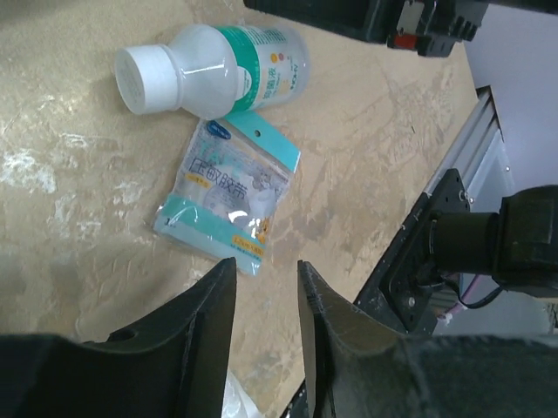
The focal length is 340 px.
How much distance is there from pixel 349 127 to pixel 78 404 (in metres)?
0.283

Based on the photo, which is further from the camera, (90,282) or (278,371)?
(278,371)

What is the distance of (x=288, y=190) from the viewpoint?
0.241 metres

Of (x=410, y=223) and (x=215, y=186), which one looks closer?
(x=215, y=186)

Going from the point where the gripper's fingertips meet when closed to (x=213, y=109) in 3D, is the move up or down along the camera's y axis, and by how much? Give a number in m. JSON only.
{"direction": "up", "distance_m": 0.076}

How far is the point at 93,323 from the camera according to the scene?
0.522 feet

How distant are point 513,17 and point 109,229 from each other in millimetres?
537

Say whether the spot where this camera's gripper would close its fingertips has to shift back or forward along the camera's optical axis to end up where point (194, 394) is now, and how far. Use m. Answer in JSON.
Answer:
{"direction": "back", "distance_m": 0.077}

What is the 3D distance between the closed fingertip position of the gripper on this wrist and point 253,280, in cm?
7.8

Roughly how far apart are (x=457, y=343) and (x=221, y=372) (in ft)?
0.285

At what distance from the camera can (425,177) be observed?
1.263 feet

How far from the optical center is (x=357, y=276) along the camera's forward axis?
11.72 inches

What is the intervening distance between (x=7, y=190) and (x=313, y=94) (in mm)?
202

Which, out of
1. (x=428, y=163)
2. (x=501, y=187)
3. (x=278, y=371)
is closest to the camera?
(x=278, y=371)

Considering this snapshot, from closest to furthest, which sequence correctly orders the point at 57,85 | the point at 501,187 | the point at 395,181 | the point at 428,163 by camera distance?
the point at 57,85 → the point at 395,181 → the point at 428,163 → the point at 501,187

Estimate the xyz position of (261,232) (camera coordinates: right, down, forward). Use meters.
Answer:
(-0.014, 0.013, 0.209)

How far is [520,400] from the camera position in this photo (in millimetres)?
30

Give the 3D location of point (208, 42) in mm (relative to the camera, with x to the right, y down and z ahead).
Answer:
(-35, -79, 156)

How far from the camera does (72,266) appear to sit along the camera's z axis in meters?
0.154

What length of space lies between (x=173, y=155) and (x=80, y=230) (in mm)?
60

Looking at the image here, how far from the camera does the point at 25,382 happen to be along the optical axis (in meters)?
0.031

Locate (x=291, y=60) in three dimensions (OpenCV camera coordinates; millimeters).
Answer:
(4, -83, 185)

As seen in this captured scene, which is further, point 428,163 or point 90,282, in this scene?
point 428,163

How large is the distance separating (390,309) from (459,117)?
292 mm

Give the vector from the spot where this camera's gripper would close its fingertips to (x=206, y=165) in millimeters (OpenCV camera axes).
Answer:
(-36, -50, 42)

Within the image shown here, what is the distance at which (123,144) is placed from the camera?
0.556 ft

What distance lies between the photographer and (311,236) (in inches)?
10.21
